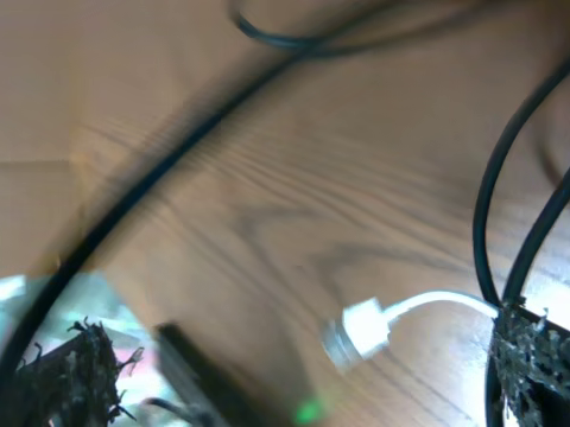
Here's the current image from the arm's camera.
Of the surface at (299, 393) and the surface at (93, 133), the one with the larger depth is the surface at (93, 133).
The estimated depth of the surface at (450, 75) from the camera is 17.2 centimetres.
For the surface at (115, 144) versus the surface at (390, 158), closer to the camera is the surface at (390, 158).
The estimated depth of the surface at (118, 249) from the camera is 58.6 centimetres.
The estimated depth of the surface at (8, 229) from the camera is 64.4 centimetres.
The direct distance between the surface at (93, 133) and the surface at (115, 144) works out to 10.0 centimetres.
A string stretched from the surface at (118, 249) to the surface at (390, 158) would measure 49.8 centimetres.
